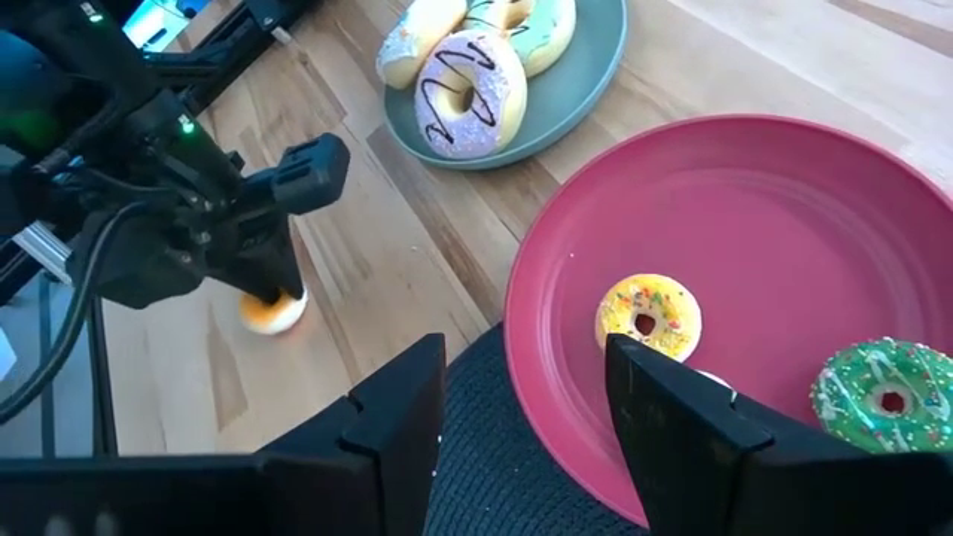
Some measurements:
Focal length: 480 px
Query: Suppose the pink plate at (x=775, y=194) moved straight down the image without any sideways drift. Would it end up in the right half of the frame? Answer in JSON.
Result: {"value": "yes"}
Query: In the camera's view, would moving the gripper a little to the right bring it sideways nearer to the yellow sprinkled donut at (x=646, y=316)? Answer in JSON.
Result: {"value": "yes"}
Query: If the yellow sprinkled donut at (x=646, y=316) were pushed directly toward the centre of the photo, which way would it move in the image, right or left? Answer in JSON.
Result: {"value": "left"}
